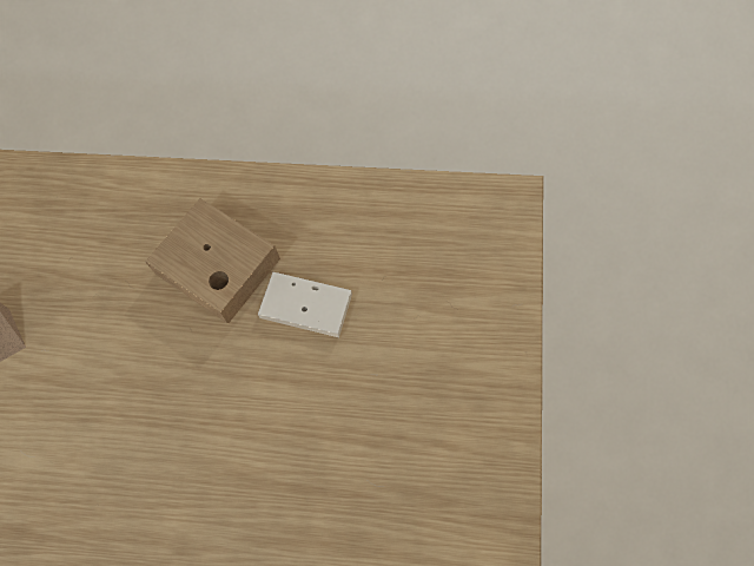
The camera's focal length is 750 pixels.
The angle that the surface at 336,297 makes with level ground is 0 degrees.
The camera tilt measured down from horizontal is 67 degrees.
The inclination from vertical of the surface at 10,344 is 49 degrees.
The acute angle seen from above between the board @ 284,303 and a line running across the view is 15 degrees.
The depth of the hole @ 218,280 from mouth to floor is 3 centimeters.
